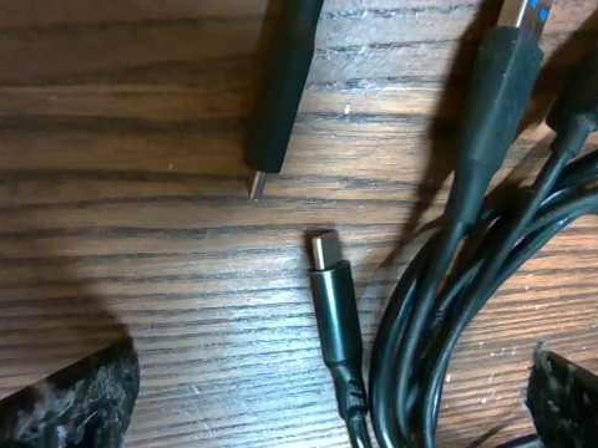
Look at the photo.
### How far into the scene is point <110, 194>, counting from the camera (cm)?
8.5 centimetres

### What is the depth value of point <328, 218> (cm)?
9.3 centimetres

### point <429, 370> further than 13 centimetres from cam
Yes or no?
No

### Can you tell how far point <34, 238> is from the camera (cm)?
8.7 centimetres

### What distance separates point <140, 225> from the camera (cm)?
8.8 centimetres

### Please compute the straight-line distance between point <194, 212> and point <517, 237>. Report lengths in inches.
2.9 inches

